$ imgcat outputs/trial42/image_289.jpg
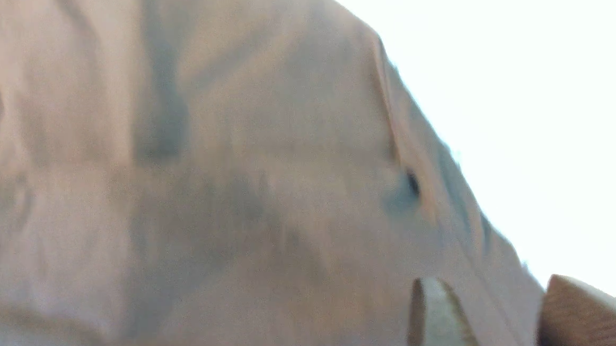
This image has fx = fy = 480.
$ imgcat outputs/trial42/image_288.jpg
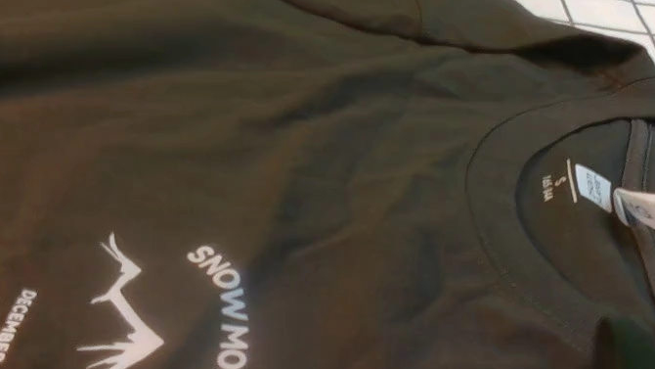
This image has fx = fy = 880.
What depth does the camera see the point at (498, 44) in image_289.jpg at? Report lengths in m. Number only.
0.236
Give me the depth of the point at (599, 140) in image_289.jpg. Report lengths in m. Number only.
0.230
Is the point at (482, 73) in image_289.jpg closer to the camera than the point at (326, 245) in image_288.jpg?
Yes.
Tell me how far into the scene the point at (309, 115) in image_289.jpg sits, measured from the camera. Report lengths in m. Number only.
0.259
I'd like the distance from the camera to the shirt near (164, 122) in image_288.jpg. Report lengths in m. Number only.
0.373
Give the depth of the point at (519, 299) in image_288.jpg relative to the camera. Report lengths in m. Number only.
0.323
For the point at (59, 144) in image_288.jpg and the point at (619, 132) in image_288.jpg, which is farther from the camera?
point at (619, 132) in image_288.jpg
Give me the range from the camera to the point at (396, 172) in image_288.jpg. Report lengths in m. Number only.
0.370
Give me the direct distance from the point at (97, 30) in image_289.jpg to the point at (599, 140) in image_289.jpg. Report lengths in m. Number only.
0.259
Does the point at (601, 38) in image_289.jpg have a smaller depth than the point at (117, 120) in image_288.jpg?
Yes.
